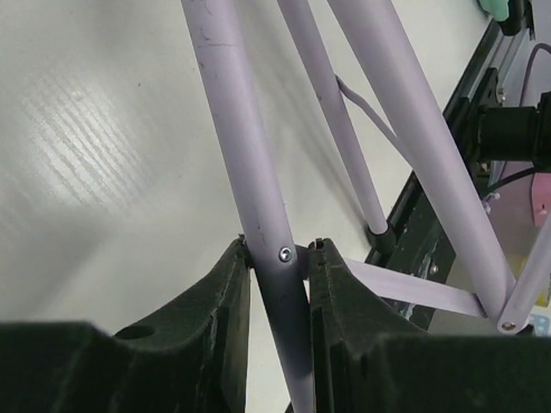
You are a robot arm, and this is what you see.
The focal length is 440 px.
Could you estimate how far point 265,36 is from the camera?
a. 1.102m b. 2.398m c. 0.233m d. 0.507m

c.

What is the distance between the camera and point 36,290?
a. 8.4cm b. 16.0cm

b.

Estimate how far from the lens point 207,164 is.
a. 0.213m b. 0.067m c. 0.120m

a.

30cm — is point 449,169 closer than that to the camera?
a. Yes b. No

a.

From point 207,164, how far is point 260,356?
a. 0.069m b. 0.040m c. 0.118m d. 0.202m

c.

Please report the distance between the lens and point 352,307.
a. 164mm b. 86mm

b.

